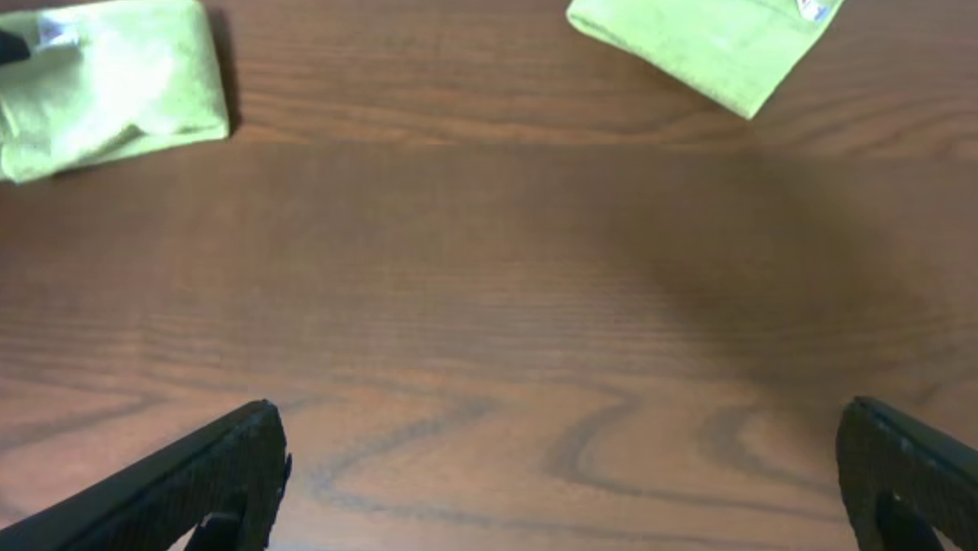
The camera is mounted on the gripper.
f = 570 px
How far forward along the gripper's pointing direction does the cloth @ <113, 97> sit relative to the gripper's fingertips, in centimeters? 31.7cm
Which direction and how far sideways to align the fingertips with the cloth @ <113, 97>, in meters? Left 0.303m
